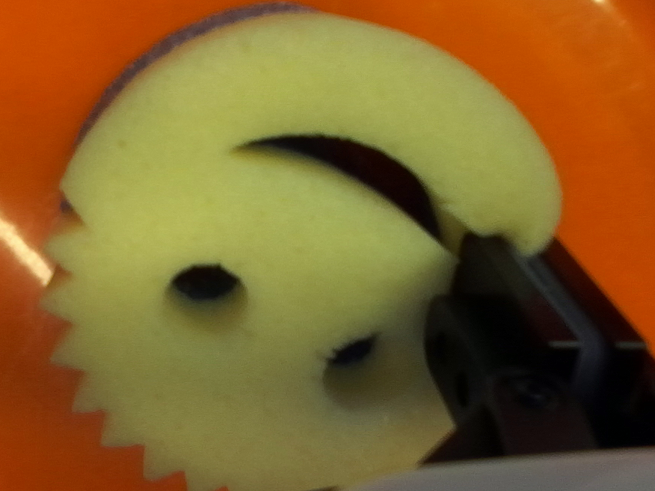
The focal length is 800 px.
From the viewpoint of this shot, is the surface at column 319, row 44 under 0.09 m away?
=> nope
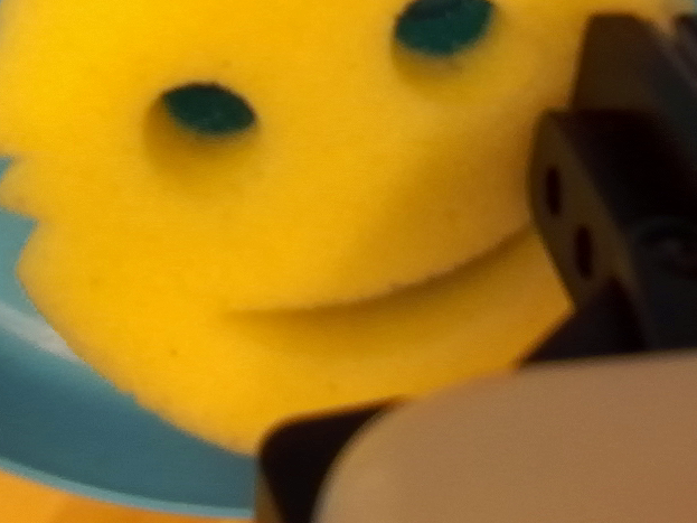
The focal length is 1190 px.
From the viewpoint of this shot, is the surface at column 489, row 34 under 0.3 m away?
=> yep
